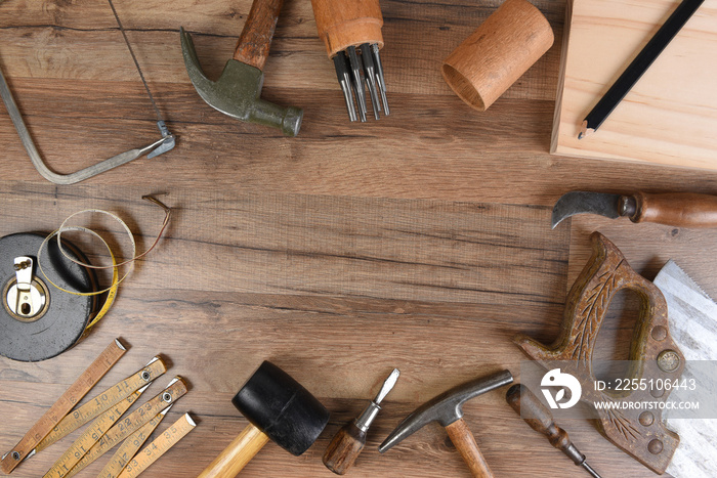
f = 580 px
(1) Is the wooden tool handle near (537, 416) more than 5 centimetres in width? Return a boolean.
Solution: False
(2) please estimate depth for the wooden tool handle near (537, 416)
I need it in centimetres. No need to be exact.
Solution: The wooden tool handle near (537, 416) appears at a camera distance of 53 centimetres.
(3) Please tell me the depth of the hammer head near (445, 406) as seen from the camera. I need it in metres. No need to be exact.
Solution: The depth of the hammer head near (445, 406) is 0.53 metres.
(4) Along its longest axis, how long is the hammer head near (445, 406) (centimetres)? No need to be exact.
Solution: The true length of the hammer head near (445, 406), not its pixel size, is 14 centimetres.
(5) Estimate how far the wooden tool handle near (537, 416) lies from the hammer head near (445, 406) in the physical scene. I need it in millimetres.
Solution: A string stretched from the hammer head near (445, 406) to the wooden tool handle near (537, 416) would measure 83 millimetres.
